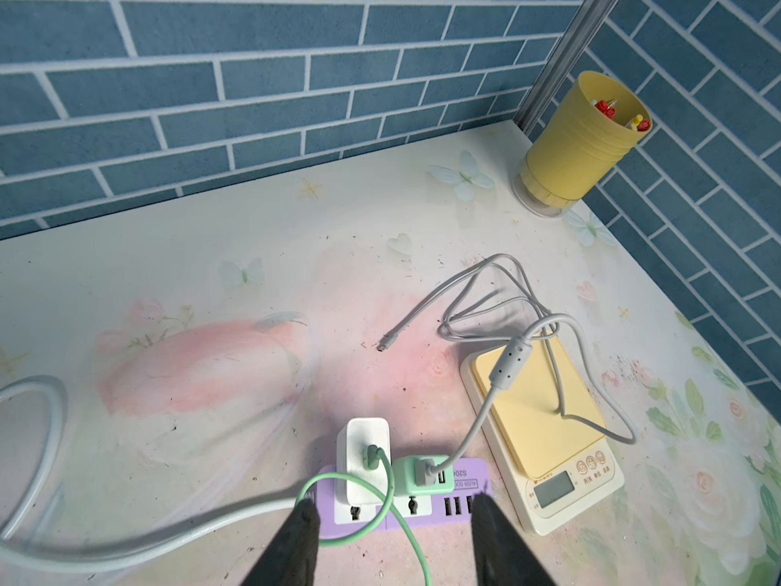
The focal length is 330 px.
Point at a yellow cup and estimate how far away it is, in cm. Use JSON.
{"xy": [582, 143], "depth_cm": 43.2}
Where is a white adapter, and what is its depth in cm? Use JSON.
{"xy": [363, 432], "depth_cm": 23.6}
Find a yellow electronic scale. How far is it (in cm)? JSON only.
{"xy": [556, 460], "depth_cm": 32.9}
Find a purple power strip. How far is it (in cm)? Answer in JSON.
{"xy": [451, 507], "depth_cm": 28.6}
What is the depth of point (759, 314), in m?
0.508
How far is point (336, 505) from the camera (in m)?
0.263
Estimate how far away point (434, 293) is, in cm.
41.3
